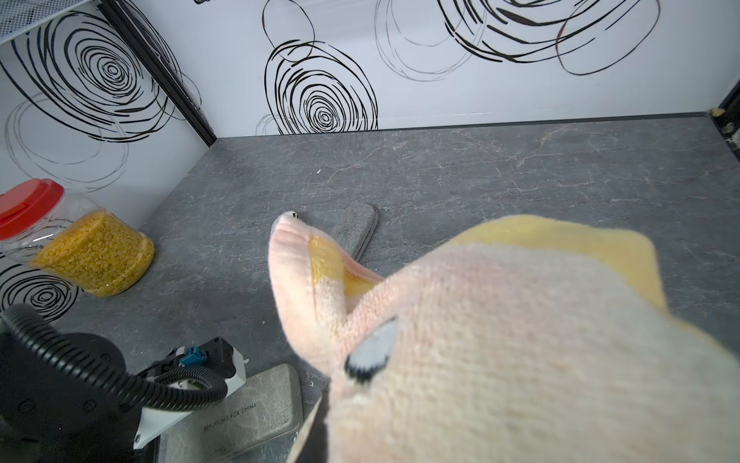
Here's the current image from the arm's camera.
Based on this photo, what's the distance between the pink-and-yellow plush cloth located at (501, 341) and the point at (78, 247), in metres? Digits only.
0.656
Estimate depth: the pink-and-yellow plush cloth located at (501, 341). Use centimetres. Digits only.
5.2
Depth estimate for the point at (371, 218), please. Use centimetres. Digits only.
43.6
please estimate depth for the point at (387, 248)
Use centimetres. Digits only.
43.0
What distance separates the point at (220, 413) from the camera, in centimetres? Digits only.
31.1
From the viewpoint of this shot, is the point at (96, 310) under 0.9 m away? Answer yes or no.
yes
